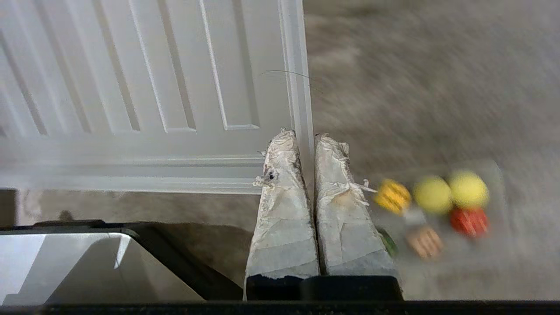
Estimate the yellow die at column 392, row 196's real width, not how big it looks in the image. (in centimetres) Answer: 6.7 centimetres
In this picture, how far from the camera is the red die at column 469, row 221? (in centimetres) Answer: 54.0 centimetres
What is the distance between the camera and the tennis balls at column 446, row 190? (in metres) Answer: 0.541 metres
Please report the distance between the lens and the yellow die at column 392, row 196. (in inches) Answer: 21.5 inches
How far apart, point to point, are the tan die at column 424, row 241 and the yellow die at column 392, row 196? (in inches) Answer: 4.2 inches
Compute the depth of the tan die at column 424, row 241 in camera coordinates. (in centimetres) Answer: 54.3 centimetres
